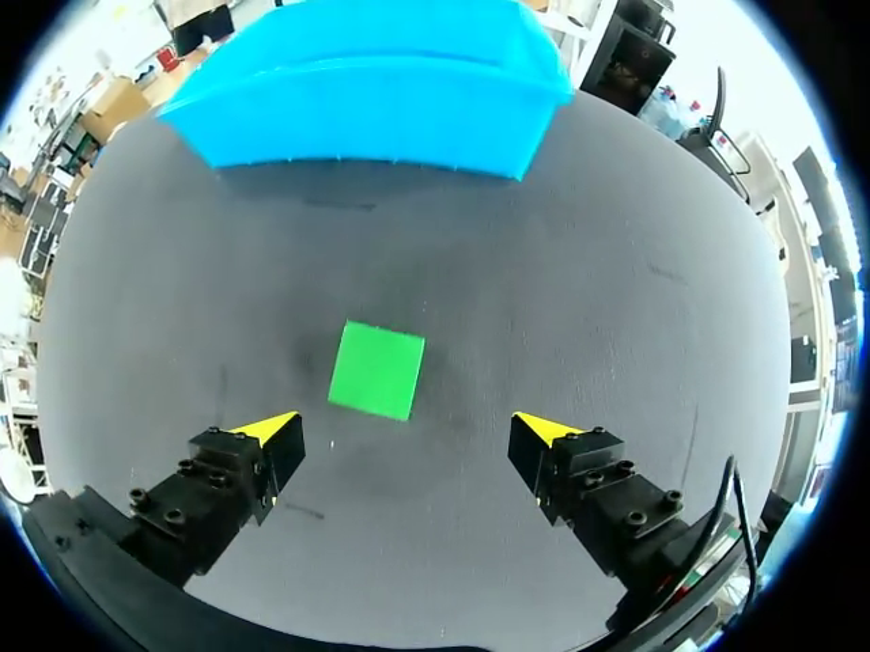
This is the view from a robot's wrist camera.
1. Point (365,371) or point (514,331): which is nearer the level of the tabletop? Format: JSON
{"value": "point (514,331)"}
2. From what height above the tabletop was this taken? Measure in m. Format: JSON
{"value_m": 0.124}
